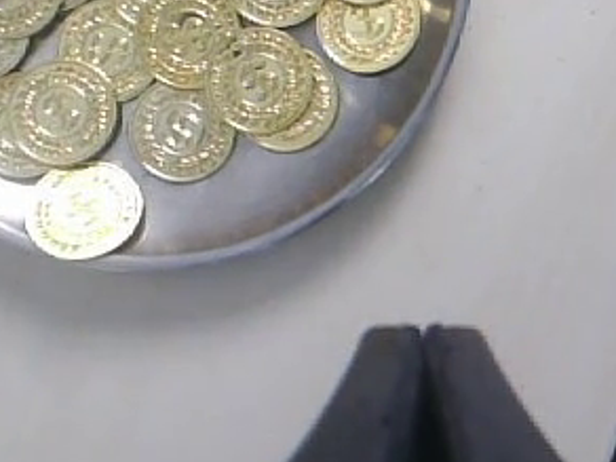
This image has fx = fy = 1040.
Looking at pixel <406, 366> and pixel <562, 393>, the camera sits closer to pixel <406, 366>.
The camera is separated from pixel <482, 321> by 13.1 in.
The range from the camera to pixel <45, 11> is 13.3 in.
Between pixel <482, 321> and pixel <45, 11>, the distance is 6.7 in.
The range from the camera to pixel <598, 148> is 12.7 in.
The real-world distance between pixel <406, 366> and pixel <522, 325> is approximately 9.2 in.
